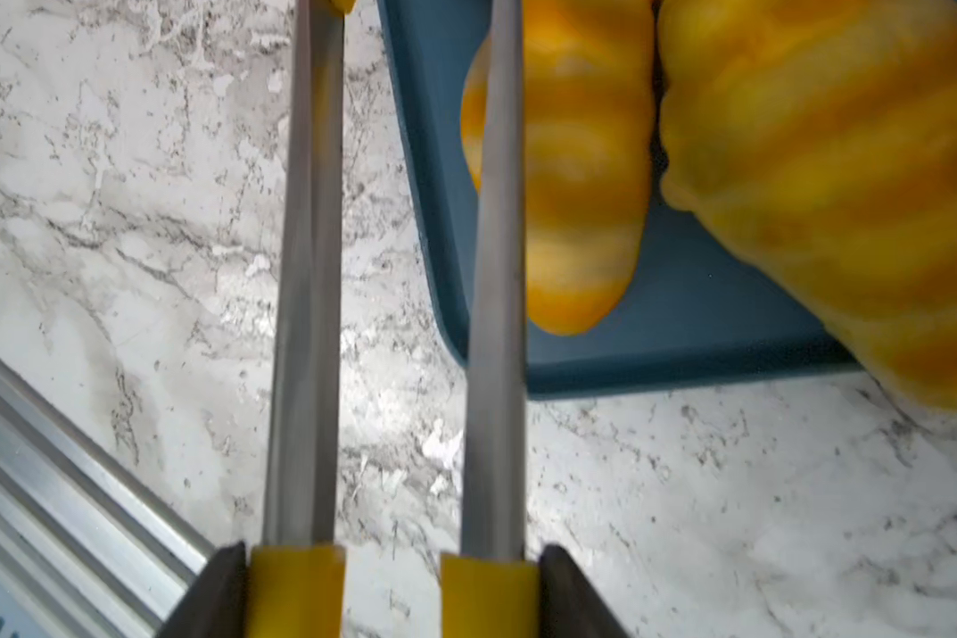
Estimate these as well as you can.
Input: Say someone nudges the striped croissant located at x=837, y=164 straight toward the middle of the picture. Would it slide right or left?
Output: left
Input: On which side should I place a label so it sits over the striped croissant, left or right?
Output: right
